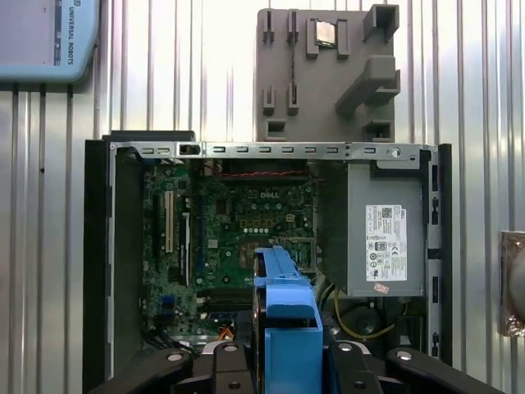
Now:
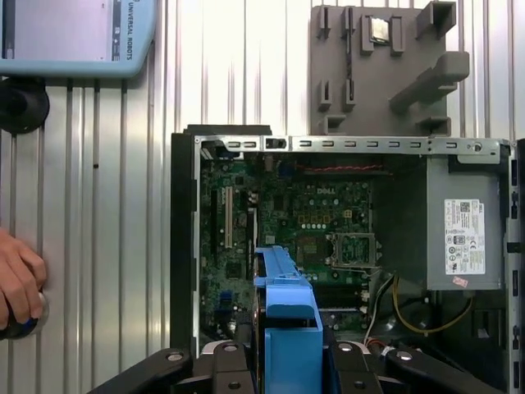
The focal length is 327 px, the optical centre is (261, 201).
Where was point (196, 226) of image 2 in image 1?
[111, 232]
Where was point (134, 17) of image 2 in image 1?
[75, 22]
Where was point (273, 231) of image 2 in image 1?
[216, 235]
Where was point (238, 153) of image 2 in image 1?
[155, 159]
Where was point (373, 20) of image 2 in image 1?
[318, 23]
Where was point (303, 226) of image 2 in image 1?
[246, 230]
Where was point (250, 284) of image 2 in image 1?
[194, 288]
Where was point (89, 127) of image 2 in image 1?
[35, 132]
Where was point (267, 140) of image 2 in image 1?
[181, 147]
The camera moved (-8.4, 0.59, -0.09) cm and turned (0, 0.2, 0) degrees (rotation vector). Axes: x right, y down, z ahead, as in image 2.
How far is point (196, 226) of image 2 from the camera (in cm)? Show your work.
In image 1: (111, 232)
Lens distortion: small
Corrected for the turn = (111, 232) rotated by (0, -0.2, 0) degrees = (110, 232)
Parallax in x = 110 − 196 = -86 px
Pixels from centre = 110 − 261 = -151 px
Depth = (focal length × move right − pixels from centre × move ahead) ÷ parallax = (327 × (-8.4) − (-151) × (-0.09)) ÷ (-86) = (-2746.8 − 13.59) ÷ (-86) = -2760.39 ÷ (-86) = 32.1 cm
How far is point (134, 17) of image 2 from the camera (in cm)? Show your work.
In image 1: (75, 22)
Lens distortion: small
Corrected for the turn = (75, 22) rotated by (0, -0.2, 0) degrees = (73, 22)
Parallax in x = 73 − 134 = -61 px
Pixels from centre = 73 − 261 = -188 px
Depth = (focal length × move right − pixels from centre × move ahead) ÷ parallax = (327 × (-8.4) − (-188) × (-0.09)) ÷ (-61) = (-2746.8 − 16.92) ÷ (-61) = -2763.72 ÷ (-61) = 45.3 cm
